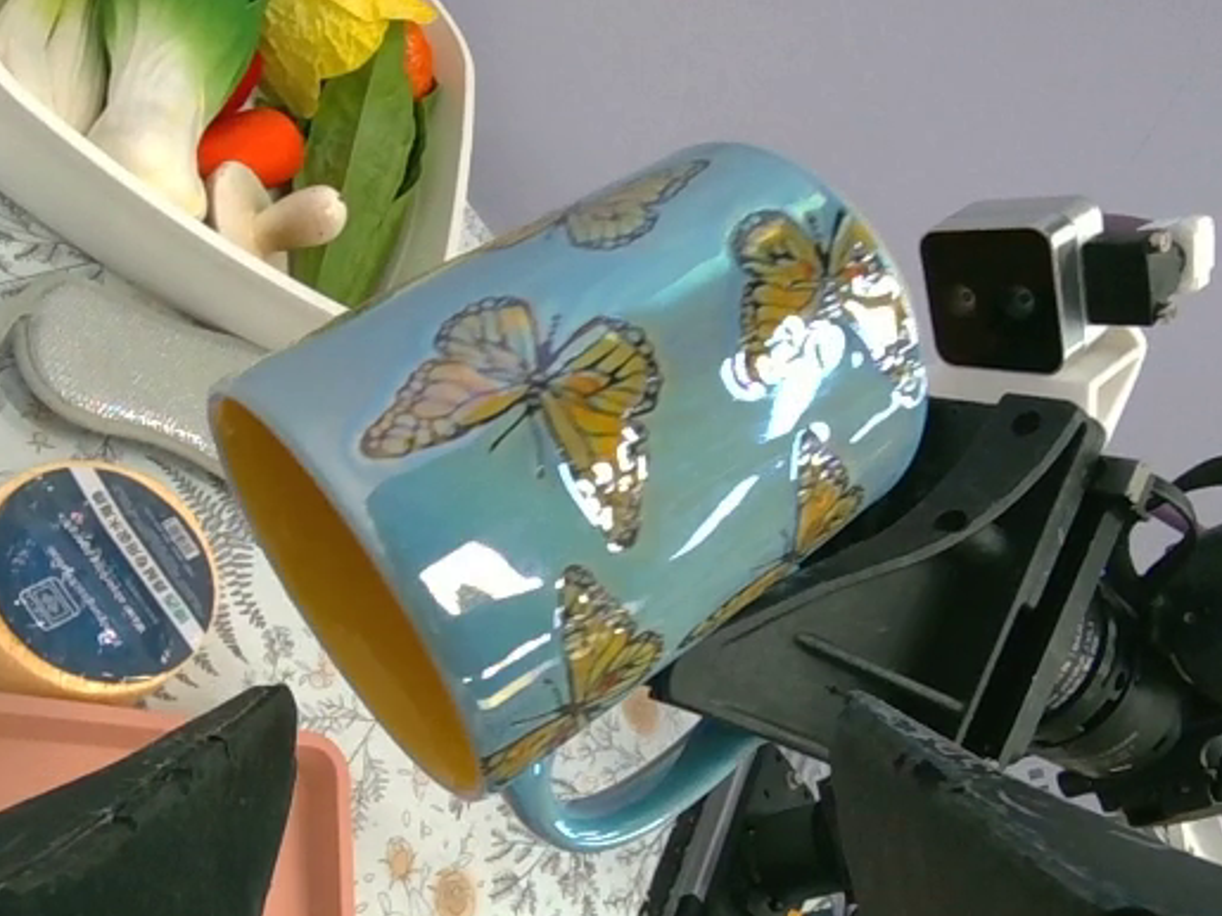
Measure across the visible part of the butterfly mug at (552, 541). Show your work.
True size ≈ 12.7 cm
Edges: (336, 662), (916, 338)
Apparent size = √((916 - 336)² + (662 - 338)²) = 664 px
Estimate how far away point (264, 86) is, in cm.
65.1
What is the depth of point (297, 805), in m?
0.464
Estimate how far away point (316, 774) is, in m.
0.464
